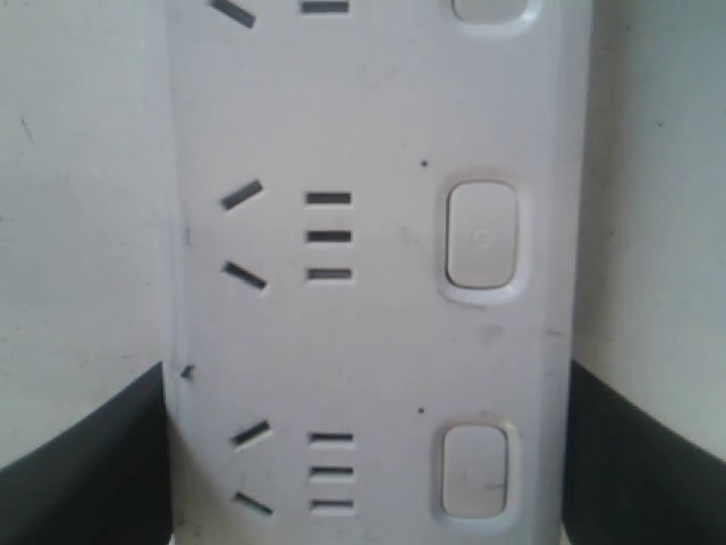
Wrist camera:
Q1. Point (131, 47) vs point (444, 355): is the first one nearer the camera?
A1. No.

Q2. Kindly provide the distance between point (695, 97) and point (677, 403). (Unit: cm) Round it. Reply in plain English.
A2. From point (695, 97) to point (677, 403) it is 6 cm.

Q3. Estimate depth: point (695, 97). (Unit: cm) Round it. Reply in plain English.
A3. The picture puts point (695, 97) at a depth of 10 cm.

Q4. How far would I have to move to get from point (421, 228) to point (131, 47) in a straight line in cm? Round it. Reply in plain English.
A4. Going straight from point (421, 228) to point (131, 47) covers 6 cm.

